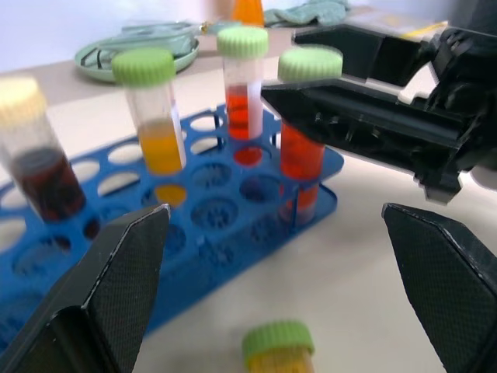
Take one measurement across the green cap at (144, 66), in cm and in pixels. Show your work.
Real size ~ 3.3 cm
Opposite edges: (112, 69), (174, 65)
Size in the image = sqrt((174 - 112)**2 + (69 - 65)**2) = 62 px
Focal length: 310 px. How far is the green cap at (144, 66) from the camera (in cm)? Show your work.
Depth = focal length * real size / size in the image = 310 * 3.3 / 62 = 16.5 cm
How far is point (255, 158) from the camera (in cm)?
23.1
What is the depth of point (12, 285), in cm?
14.7
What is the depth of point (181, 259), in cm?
15.3
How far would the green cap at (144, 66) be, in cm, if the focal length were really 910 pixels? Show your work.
Depth = focal length * real size / size in the image = 910 * 3.3 / 62 = 48.4 cm
